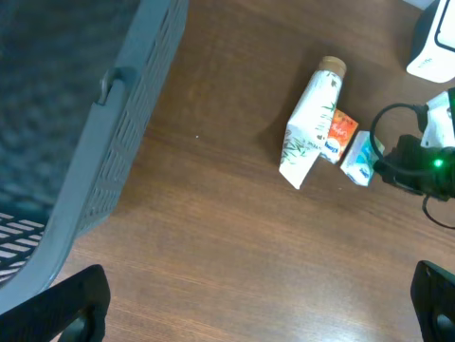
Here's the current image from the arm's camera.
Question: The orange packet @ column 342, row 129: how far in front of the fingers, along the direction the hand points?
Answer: 403 mm.

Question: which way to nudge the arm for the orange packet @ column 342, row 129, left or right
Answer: Right.

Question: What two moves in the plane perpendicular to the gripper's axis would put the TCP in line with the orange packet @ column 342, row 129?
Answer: Right by 127 mm; down by 85 mm.

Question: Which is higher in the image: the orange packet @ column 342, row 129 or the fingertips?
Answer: The orange packet @ column 342, row 129.

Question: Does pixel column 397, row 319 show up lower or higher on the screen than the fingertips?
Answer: Lower.

